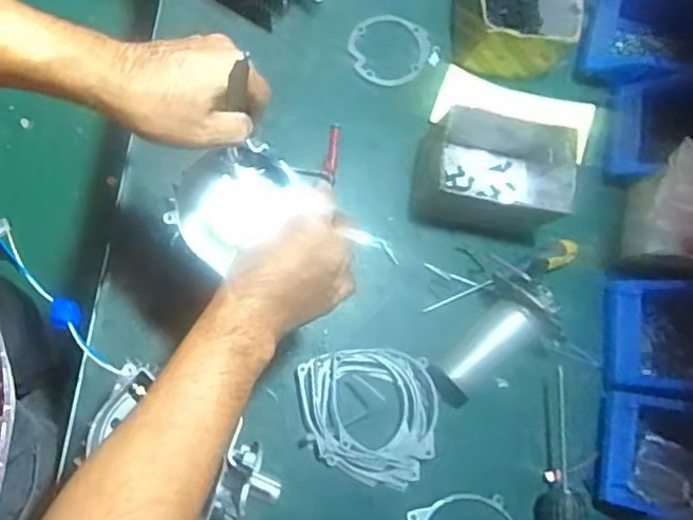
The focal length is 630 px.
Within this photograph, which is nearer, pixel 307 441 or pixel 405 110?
pixel 307 441

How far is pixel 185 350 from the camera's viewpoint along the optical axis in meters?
0.43

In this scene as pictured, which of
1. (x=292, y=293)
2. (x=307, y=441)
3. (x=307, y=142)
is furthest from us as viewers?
(x=307, y=142)

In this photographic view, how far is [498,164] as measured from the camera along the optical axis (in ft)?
2.70

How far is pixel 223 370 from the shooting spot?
0.43m

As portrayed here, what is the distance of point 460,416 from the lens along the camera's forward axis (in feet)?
2.50

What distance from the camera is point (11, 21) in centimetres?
33.1

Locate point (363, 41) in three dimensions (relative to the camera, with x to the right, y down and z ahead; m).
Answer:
(0.017, -0.287, 0.832)

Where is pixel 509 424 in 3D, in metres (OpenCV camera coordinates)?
(0.168, 0.178, 0.762)

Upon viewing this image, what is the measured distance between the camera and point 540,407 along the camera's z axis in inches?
30.21

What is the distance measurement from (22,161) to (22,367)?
2.244ft

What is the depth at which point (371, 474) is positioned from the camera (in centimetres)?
71.5

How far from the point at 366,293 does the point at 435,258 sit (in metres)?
0.09

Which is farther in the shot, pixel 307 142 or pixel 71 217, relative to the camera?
pixel 71 217

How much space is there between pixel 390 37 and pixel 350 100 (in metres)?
0.11

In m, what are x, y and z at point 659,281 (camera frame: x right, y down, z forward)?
(0.325, 0.020, 0.779)

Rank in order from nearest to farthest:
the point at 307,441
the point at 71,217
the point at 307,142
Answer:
the point at 307,441
the point at 307,142
the point at 71,217

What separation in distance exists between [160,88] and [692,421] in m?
0.63

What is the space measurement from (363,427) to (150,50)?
0.48 m

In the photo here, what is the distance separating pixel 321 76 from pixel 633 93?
37.1 cm

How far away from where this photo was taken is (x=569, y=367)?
77.8 centimetres

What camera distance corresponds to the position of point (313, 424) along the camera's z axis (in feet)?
2.33
